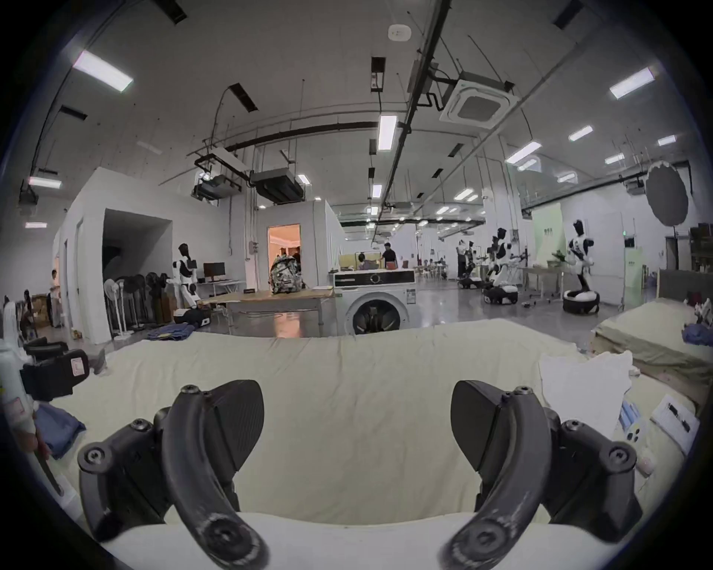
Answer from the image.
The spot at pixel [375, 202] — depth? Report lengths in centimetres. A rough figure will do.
783 centimetres
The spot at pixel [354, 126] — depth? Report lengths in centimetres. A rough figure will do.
338 centimetres
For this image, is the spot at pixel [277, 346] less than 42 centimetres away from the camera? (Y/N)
N
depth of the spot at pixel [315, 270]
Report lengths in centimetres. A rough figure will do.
654 centimetres
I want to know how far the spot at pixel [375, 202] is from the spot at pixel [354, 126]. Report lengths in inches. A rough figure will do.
178 inches
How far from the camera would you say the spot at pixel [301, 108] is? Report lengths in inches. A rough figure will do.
137 inches
